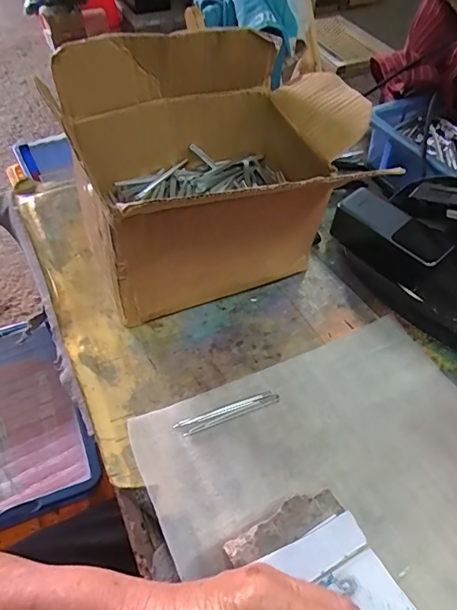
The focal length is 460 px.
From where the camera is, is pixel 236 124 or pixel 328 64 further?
pixel 328 64

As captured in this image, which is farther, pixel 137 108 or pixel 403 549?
pixel 137 108

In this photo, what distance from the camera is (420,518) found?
0.367 m

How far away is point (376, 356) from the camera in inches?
18.26

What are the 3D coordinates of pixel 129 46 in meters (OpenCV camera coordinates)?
(-0.086, -0.224, 0.396)

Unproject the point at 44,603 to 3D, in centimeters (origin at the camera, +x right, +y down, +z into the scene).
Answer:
(-9.0, 14.6, 22.3)

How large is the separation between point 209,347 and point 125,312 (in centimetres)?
9.0

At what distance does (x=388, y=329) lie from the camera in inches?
18.94

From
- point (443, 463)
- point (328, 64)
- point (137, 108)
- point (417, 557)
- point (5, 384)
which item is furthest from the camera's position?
point (328, 64)

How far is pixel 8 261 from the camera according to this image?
3.852 ft

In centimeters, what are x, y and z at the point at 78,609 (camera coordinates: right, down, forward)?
(-7.2, 14.6, 21.9)

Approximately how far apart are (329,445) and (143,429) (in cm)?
16.4

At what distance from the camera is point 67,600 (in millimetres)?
223

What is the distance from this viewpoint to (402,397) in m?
0.437

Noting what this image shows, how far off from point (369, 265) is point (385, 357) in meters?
0.123

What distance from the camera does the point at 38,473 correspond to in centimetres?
62.6

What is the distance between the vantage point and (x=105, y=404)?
16.06 inches

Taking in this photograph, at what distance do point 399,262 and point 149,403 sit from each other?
0.317 m

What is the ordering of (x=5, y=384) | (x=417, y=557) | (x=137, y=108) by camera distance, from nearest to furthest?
(x=417, y=557) < (x=137, y=108) < (x=5, y=384)

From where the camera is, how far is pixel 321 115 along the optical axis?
1.419ft

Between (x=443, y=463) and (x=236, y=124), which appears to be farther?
(x=236, y=124)

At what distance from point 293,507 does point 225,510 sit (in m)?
0.062

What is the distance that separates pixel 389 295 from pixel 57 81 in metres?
0.381
